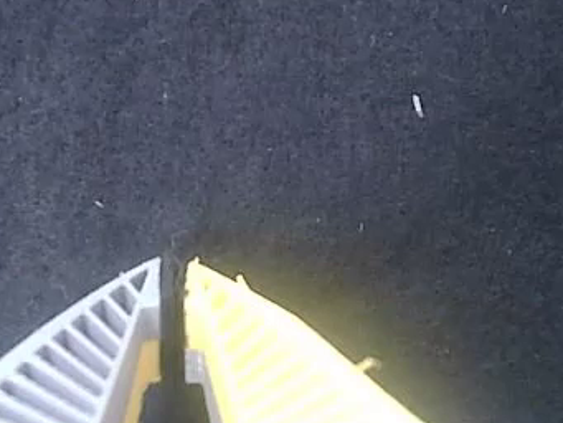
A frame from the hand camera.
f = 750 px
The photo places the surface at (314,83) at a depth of 14 centimeters.
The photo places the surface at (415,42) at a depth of 14 centimeters.
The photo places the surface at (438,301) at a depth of 14 centimeters.
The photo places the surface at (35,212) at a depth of 14 centimeters.
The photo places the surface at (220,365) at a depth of 10 centimeters.
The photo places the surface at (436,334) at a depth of 14 centimeters.
